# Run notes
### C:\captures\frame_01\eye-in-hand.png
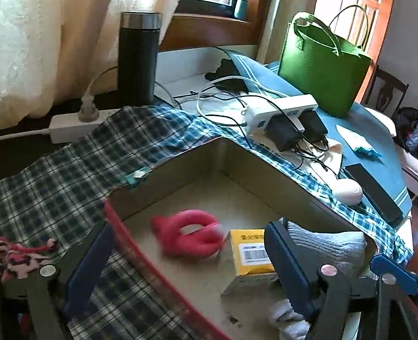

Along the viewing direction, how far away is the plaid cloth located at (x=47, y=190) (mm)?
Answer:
Roughly 231mm from the viewpoint.
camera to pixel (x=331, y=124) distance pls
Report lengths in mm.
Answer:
Maybe 609mm.
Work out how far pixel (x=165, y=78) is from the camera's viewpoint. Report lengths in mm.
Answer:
659mm, roughly.
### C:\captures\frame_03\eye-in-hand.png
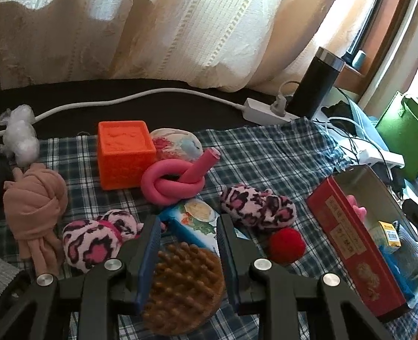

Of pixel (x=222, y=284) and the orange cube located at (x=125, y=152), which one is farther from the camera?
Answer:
The orange cube located at (x=125, y=152) sits farther back.
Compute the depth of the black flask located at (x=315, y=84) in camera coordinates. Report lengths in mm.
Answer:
I'd say 430mm.
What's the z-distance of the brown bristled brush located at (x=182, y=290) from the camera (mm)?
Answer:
134mm, roughly.
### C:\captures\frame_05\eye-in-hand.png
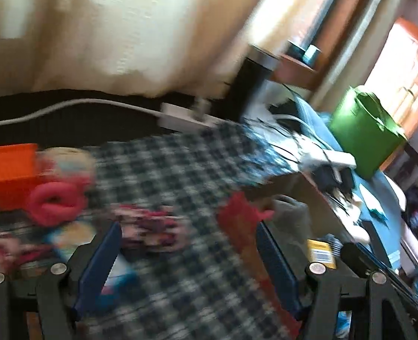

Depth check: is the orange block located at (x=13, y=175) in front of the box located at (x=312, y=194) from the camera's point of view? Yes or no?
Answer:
Yes.
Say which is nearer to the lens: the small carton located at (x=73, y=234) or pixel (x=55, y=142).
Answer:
Should be the small carton located at (x=73, y=234).
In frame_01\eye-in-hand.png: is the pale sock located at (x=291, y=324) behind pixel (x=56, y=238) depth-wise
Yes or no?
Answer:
No.
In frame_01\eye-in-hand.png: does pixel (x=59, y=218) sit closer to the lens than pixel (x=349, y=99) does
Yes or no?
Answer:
Yes.
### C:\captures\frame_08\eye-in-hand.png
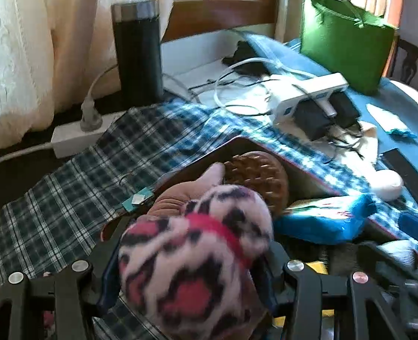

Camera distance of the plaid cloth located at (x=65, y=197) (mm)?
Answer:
232mm from the camera.
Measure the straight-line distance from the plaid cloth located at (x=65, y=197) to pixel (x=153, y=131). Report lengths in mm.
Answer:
Close to 144mm.
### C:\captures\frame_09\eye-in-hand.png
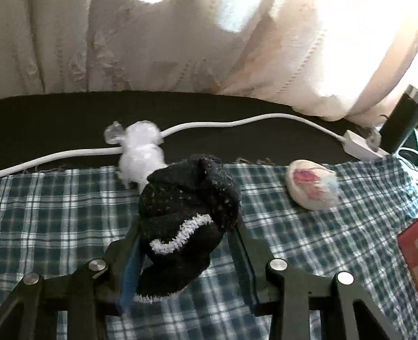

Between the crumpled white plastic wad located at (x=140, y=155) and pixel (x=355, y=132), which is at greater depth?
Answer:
Pixel (x=355, y=132) sits farther back.
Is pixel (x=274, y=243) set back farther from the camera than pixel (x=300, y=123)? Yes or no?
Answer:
No.
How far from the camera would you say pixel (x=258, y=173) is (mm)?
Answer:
It's 273mm away.
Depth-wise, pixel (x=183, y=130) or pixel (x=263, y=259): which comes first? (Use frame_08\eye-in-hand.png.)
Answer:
The closer one is pixel (x=263, y=259).
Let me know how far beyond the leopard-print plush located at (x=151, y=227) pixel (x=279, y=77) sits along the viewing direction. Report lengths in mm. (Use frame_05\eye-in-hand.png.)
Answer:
Just about 625mm.
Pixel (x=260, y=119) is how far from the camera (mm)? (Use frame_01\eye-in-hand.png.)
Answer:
It's 449mm away.
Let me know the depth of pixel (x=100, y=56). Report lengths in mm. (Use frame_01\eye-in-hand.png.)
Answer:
Around 326mm.
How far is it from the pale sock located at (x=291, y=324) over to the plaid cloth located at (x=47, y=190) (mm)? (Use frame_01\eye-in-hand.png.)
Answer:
Straight line: 299mm.
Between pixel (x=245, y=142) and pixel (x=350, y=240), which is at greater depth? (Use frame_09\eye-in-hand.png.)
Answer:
It would be pixel (x=245, y=142).
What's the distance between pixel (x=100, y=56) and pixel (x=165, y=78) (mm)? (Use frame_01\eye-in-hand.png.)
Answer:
Best guess: 348mm.
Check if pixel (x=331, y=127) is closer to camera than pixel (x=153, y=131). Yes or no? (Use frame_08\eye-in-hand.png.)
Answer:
No.
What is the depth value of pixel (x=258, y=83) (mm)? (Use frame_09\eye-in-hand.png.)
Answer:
It's roughly 348mm from the lens.
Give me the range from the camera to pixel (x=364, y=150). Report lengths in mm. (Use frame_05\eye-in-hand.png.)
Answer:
About 711mm from the camera.
